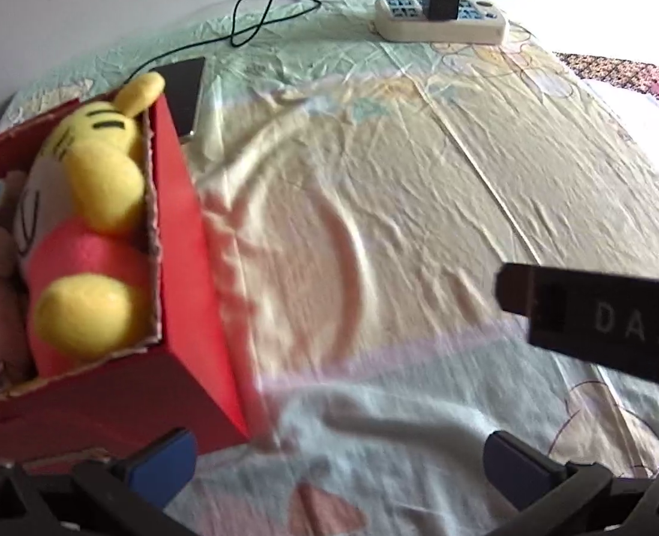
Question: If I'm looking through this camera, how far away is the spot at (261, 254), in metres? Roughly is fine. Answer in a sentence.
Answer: The estimated depth of the spot at (261, 254) from the camera is 0.32m.

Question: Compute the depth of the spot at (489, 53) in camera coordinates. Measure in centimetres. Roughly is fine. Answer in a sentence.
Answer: The spot at (489, 53) lies at roughly 50cm from the camera.

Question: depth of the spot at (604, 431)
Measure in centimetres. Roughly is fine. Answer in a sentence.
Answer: Measured from the camera, the spot at (604, 431) is 23cm away.

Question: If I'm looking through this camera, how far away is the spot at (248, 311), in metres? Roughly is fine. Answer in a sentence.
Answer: The range from the camera to the spot at (248, 311) is 0.29m.

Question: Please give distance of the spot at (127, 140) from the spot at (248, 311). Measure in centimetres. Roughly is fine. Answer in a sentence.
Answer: Going straight from the spot at (127, 140) to the spot at (248, 311) covers 14cm.

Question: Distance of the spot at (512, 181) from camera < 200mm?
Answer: No.

